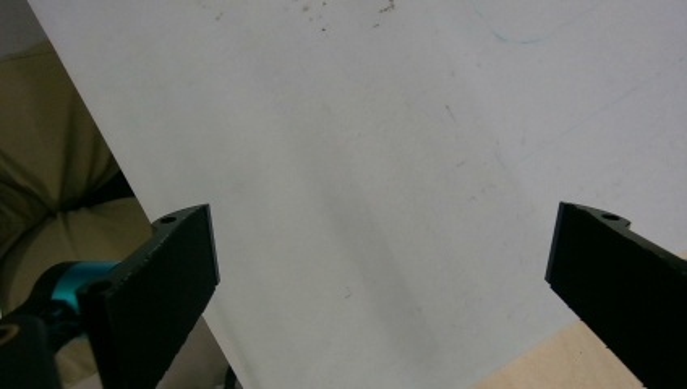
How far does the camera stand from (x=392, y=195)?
0.876 feet

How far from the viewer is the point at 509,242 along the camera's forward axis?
0.266 meters

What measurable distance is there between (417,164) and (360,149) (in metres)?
0.045

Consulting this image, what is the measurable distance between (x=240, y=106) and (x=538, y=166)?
0.234 metres

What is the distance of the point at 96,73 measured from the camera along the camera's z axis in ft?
0.890

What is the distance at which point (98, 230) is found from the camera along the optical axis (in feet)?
1.267

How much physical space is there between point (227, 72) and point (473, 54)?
0.192m

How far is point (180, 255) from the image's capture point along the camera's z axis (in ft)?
0.266

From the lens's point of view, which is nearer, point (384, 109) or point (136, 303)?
point (136, 303)

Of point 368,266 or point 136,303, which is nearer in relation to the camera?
point 136,303

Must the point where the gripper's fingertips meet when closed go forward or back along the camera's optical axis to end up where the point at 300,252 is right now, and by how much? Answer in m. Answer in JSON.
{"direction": "forward", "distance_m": 0.151}

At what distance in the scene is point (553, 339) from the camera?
0.282 meters

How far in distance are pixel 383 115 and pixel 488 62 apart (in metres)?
0.094

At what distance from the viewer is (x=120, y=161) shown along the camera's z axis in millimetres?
266

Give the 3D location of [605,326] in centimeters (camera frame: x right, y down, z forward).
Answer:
(5.9, 3.0, 7.9)

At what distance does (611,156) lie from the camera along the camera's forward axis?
0.271 meters

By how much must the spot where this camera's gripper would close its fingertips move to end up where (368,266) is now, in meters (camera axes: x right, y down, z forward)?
(0.010, 0.048, 0.152)

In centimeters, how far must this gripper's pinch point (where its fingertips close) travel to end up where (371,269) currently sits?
16.0

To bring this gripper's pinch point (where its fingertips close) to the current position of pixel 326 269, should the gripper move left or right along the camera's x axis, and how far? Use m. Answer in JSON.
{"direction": "left", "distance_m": 0.021}

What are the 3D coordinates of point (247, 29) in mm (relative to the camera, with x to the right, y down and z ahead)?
(-75, -128, 274)

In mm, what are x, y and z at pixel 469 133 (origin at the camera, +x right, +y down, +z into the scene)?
(97, -46, 271)

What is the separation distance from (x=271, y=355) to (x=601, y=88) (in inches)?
12.87

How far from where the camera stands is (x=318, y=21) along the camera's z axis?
0.904 ft

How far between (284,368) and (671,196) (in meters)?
0.323
